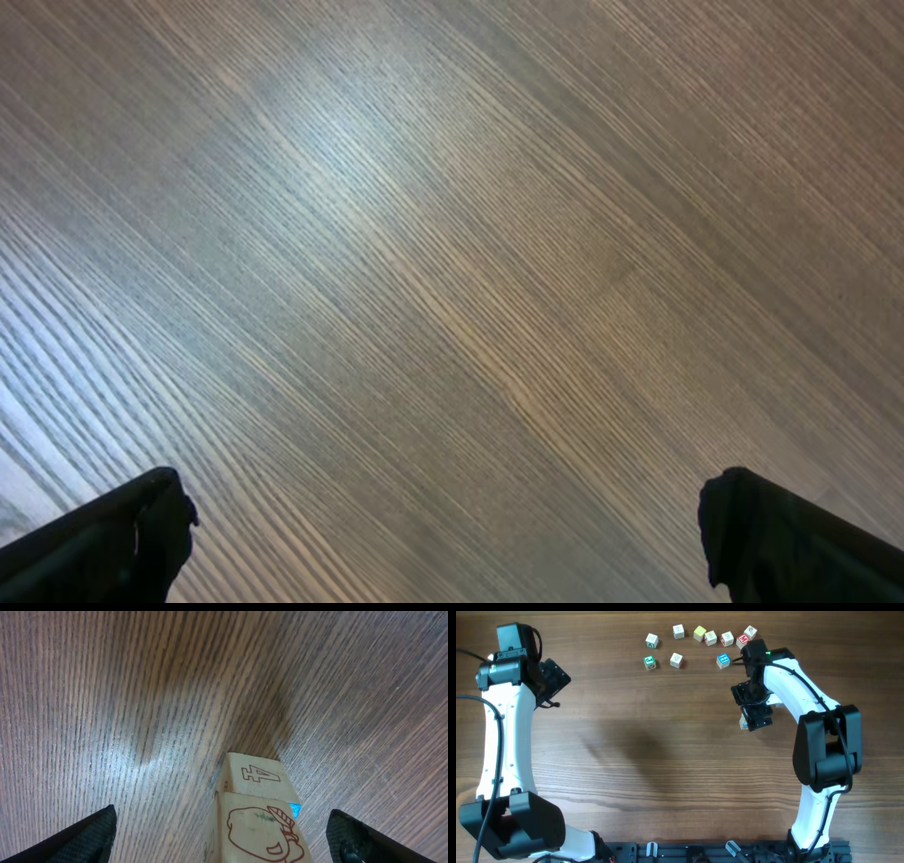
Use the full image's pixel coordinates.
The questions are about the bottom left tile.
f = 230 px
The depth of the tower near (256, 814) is 78 millimeters.
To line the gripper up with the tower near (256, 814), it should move 12 millimeters to the right and 14 millimeters up.
